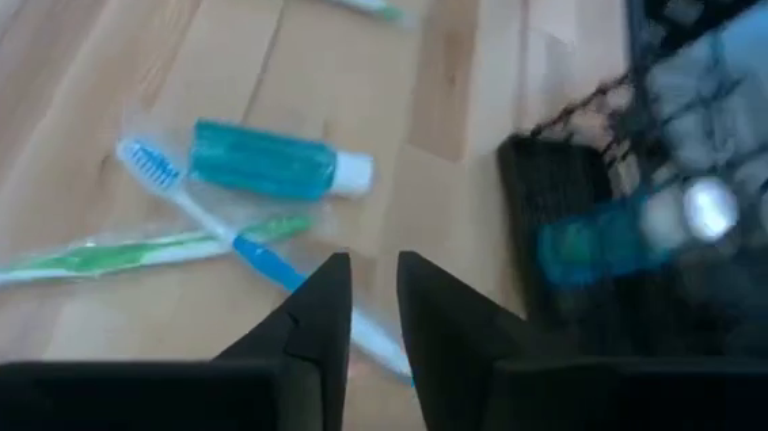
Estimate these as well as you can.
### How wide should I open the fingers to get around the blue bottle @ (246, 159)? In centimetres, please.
3.0 cm

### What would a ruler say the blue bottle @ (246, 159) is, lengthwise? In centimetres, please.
8.9 cm

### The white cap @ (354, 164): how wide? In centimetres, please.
1.9 cm

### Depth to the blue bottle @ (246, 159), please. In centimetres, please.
21.1 cm

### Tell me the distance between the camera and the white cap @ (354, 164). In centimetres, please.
22.6 cm

